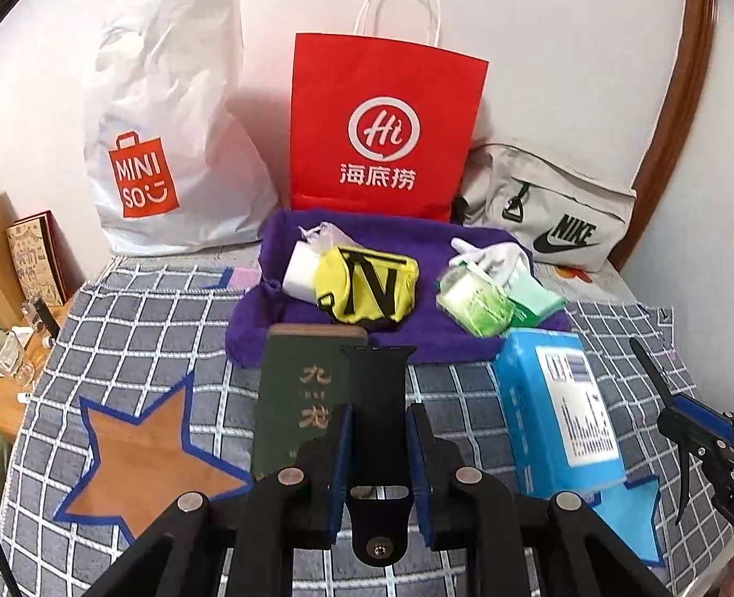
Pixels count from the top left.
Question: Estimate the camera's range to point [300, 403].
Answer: It's roughly 202 mm from the lens.

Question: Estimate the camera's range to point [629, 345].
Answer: It's roughly 382 mm from the lens.

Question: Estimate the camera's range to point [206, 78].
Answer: It's roughly 243 mm from the lens.

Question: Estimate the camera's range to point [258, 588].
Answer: It's roughly 40 mm from the lens.

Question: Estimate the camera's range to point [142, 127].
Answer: It's roughly 243 mm from the lens.

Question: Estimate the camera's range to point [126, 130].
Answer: It's roughly 240 mm from the lens.

